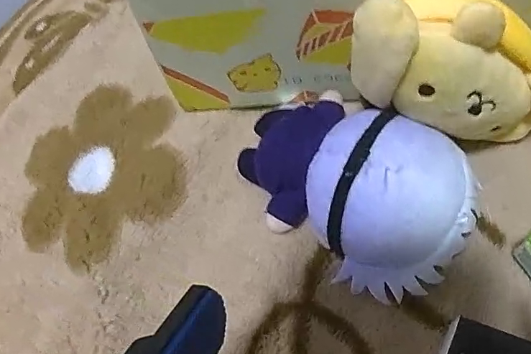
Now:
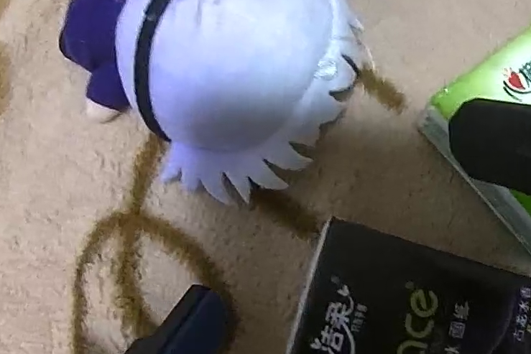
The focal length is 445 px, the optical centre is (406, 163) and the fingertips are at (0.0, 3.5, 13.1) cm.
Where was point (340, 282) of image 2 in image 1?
out of view
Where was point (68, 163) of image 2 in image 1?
[247, 258]
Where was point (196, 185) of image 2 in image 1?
[362, 289]
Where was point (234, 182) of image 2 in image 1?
[392, 289]
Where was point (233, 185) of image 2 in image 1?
[391, 291]
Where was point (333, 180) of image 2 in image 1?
[456, 291]
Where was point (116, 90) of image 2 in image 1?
[297, 212]
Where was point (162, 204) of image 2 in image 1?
[328, 298]
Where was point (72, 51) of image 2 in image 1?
[261, 176]
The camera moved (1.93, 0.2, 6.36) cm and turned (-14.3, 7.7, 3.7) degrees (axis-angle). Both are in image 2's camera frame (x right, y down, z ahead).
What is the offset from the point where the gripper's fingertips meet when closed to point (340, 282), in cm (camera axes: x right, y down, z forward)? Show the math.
In image 1: out of view, so can't triangulate
Estimated depth ≈ 10.4 cm
Right of the camera = (x − centre x) × depth / focal length = (340 − 406) × 10.4 / 445 = -1.5 cm
Down from the camera = (y − centre y) × depth / focal length = (282 − 163) × 10.4 / 445 = 2.8 cm
Offset = (right, down, depth) − fingertips = (-1.5, 2.8, 10.4) − (0.0, 3.5, 13.1) = (-1.5, -0.7, -2.7) cm
Would closing now pinch that exact spot? maybe
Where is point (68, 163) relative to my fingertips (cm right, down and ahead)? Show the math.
In image 1: (247, 258)
Lens distortion: too large to triangulate
Estimated depth ≈ 11.8 cm
Right of the camera ≈ -11.4 cm
Down from the camera ≈ 0.0 cm
Offset = (right, down, depth) − fingertips = (-11.4, 0.0, 11.8) − (0.0, 3.5, 13.1) = (-11.4, -3.5, -1.3) cm
Would closing now pinch that exact spot? no
